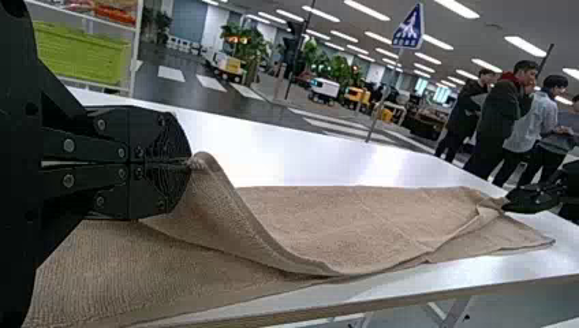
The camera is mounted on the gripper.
* **distance from the towel at (x=224, y=219) to the surface at (x=307, y=284) (millimetres):** 95
* **the surface at (x=545, y=256)–the surface at (x=559, y=228) distance (millimetres):** 243
* **distance between the surface at (x=552, y=194) and the surface at (x=314, y=160) (millimetres):** 471
* **the surface at (x=295, y=93)–the surface at (x=52, y=63) distance (millimetres):** 5832
* **farther from camera (the towel at (x=224, y=219) vs the surface at (x=559, y=228)):** surface at (x=559, y=228)
